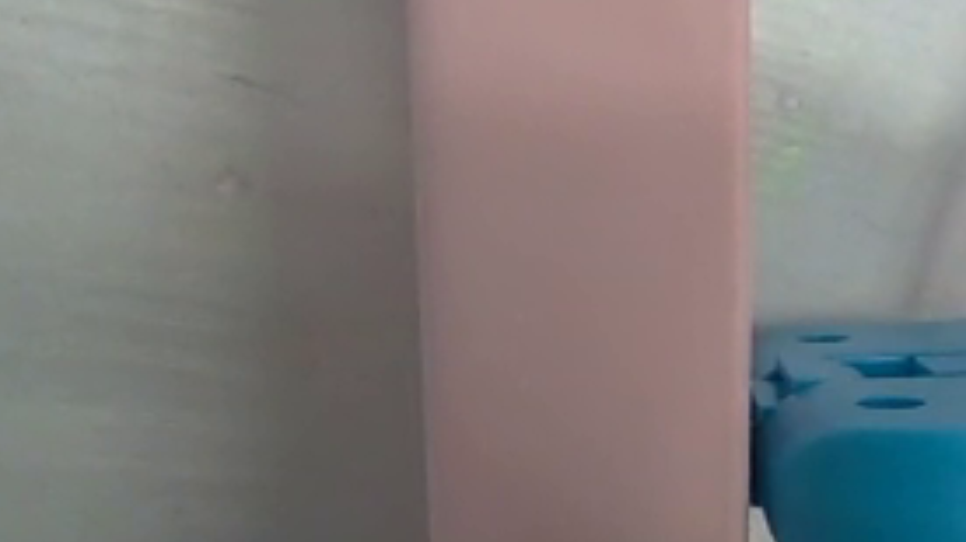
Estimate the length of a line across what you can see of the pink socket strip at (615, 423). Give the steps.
Actual size ≈ 2.6 cm
Edge pixels: (425, 423), (743, 423)
Apparent size = 743 − 425 = 318 px
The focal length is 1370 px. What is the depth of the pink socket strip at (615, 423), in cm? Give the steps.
Distance = focal length × actual size ÷ apparent size = 1370 × 2.6 ÷ 318 = 11.2 cm
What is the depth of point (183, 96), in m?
0.132
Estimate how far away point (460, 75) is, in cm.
10.4
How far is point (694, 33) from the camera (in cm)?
10.4
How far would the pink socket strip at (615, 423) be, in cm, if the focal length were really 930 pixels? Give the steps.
Distance = focal length × actual size ÷ apparent size = 930 × 2.6 ÷ 318 = 7.6 cm
